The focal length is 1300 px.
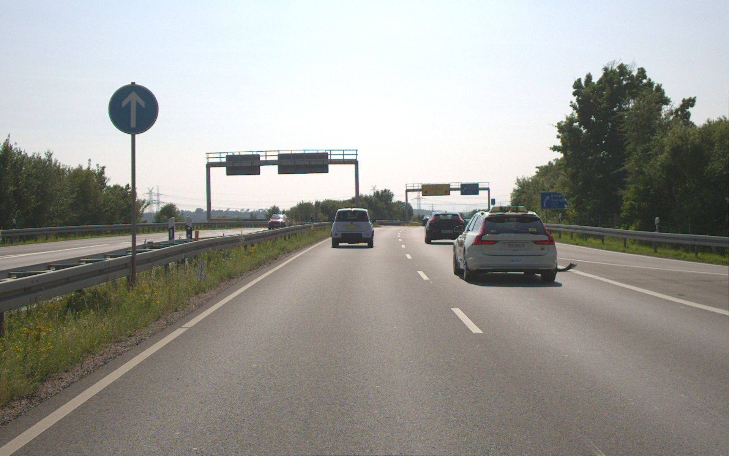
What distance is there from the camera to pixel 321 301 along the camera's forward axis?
20.6 metres

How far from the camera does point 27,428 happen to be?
8.82 m

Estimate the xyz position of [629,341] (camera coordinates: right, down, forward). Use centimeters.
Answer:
(300, 132, 1457)

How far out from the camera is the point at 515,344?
566 inches

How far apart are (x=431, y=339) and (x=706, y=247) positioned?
36169 mm

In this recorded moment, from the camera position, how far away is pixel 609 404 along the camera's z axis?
1005cm

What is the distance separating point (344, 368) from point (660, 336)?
4816mm

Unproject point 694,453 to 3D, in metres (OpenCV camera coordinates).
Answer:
(2.06, 1.42, 8.06)

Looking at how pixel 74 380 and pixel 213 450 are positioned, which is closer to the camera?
pixel 213 450

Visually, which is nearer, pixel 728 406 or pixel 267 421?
pixel 267 421

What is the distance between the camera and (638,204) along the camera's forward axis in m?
55.9

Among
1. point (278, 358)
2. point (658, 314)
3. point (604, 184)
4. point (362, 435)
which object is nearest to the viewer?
point (362, 435)

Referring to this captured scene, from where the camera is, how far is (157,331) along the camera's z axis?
50.9ft

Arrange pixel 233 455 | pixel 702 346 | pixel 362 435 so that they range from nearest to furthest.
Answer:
pixel 233 455 → pixel 362 435 → pixel 702 346

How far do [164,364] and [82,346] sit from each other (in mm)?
1020

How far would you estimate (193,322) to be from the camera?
16.7 meters

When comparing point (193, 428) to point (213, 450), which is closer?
point (213, 450)

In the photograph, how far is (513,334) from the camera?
1534 cm

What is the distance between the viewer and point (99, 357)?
43.0 feet

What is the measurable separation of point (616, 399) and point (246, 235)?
937 inches

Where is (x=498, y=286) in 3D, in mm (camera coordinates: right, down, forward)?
(2604, 1194, 24863)

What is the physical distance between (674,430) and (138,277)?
14.4m

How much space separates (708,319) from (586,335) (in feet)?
10.0
